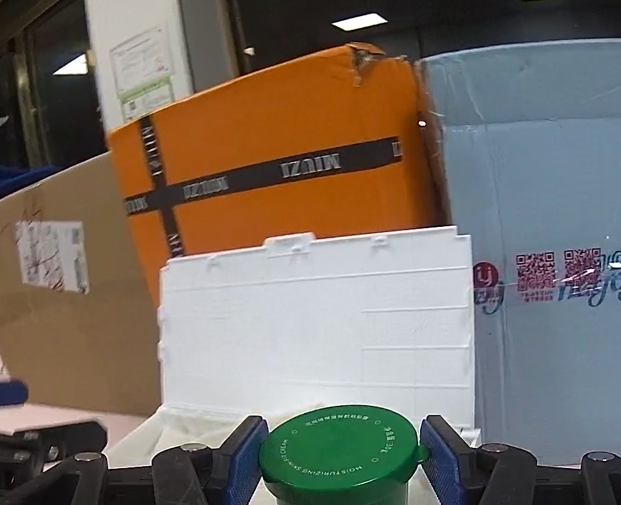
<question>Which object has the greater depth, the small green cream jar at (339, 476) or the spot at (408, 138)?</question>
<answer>the spot at (408, 138)</answer>
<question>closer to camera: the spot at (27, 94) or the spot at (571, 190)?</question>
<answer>the spot at (571, 190)</answer>
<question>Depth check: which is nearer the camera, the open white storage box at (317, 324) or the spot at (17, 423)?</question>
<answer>the open white storage box at (317, 324)</answer>
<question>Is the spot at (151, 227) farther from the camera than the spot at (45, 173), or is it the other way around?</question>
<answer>the spot at (45, 173)</answer>
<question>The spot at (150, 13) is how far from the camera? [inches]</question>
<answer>approx. 68.8 in</answer>
